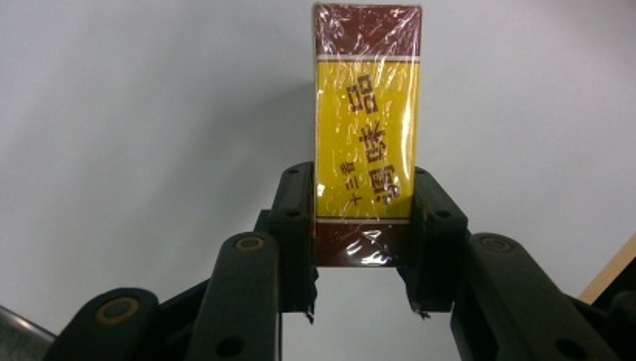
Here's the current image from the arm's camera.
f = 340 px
Who is nearer to the camera, point [181, 27] or point [308, 266]?
point [308, 266]
Please verify whether the lens is less than 10 centimetres from point [633, 285].
no
Tell me the distance between point [122, 162] and point [181, 27]. (Unit: cm) Say it as you would aloud.
eight centimetres
Which one is closer up, point [545, 151] or point [373, 224]?
point [373, 224]
